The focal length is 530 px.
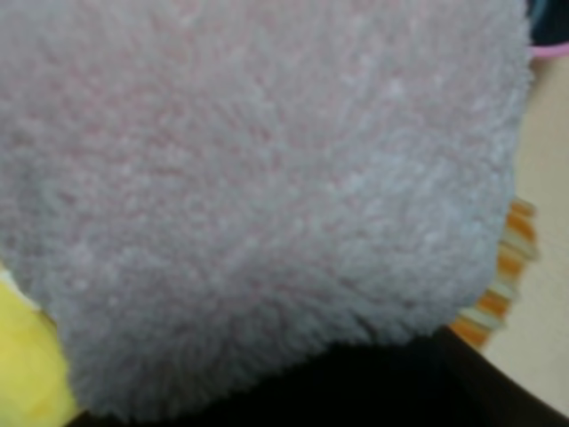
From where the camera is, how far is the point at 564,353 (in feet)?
0.943

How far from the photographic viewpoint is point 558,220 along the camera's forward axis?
275 millimetres

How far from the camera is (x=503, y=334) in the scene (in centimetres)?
27.8

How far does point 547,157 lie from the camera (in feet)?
0.886

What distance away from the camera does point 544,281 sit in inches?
10.95

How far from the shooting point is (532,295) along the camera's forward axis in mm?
278

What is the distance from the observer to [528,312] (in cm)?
27.9
